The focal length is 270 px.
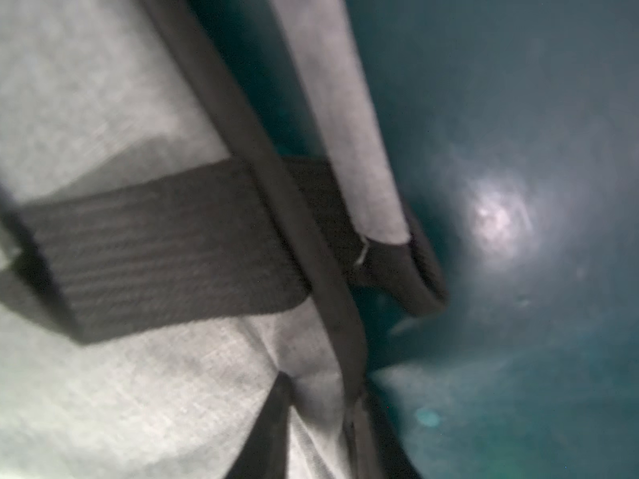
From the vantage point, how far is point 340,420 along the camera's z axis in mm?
92

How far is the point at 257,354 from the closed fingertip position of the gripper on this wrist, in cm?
2.3

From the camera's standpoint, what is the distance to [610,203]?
63mm

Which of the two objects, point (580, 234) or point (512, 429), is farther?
point (512, 429)

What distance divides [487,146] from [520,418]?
0.306ft

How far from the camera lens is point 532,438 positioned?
10.1cm

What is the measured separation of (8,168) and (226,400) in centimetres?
9.1

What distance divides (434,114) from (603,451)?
0.123 meters

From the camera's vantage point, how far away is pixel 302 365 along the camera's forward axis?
0.087 metres

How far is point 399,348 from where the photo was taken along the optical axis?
9.9 centimetres

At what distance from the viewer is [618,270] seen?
6.9 cm

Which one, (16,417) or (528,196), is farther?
(16,417)

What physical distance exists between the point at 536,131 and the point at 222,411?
128 millimetres

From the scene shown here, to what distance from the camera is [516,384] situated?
0.308 ft

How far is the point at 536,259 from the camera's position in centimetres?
7.3

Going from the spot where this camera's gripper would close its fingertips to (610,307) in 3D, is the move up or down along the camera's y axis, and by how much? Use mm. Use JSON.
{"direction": "up", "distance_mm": 32}

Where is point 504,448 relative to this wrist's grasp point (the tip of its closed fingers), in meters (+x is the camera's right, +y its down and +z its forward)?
(0.073, 0.026, 0.010)

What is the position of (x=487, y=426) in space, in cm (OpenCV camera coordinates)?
(6.3, 6.6, 10.4)

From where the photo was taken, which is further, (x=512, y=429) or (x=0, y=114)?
(x=512, y=429)

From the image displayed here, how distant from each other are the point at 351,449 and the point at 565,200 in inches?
3.82

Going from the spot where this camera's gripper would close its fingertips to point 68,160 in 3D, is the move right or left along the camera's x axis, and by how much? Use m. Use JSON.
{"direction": "left", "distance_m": 0.054}

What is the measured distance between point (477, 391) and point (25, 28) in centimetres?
15.3

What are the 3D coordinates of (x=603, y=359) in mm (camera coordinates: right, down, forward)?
(83, 33, 82)

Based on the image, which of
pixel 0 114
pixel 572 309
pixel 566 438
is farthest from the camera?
pixel 566 438

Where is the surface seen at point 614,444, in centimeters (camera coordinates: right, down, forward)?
(9.9, 6.4, 9.4)

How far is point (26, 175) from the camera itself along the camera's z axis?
0.058 meters

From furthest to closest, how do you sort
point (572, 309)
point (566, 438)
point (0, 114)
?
point (566, 438) > point (572, 309) > point (0, 114)
